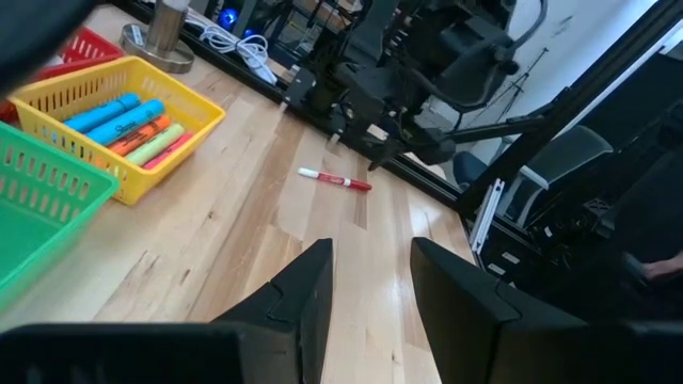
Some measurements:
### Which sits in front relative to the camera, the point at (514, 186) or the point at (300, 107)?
The point at (300, 107)

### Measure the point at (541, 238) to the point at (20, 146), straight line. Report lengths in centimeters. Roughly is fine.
89 cm

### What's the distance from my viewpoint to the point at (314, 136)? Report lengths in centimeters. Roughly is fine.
61 cm

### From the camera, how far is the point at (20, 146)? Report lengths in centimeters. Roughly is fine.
23 cm

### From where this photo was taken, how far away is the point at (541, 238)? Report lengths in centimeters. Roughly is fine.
79 cm

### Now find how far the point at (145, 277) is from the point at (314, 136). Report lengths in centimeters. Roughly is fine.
39 cm

